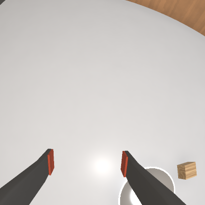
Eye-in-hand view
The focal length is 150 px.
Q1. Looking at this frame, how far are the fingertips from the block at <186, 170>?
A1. 24.8cm.

